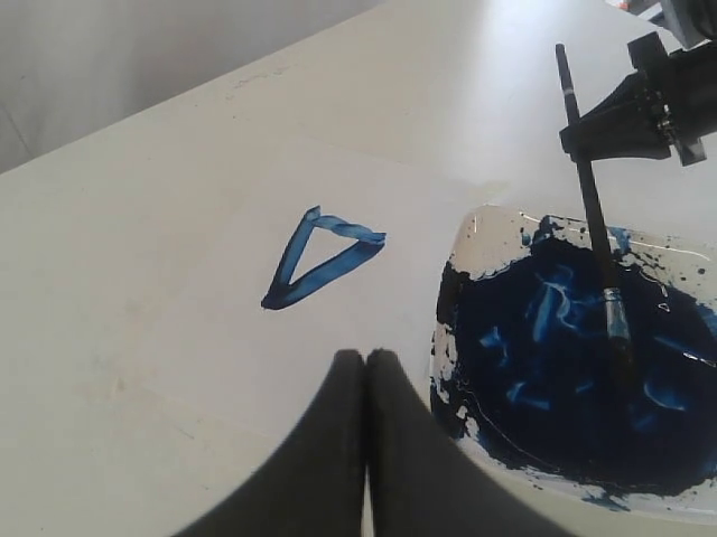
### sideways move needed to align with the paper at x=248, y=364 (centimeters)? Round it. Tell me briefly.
From here, 8 centimeters to the left.

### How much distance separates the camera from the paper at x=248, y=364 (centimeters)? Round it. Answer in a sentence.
I'd say 42 centimeters.

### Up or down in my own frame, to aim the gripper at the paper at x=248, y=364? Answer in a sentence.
It's down in the gripper's frame.

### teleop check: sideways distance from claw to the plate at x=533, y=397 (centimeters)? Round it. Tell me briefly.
Best guess: 12 centimeters to the right.

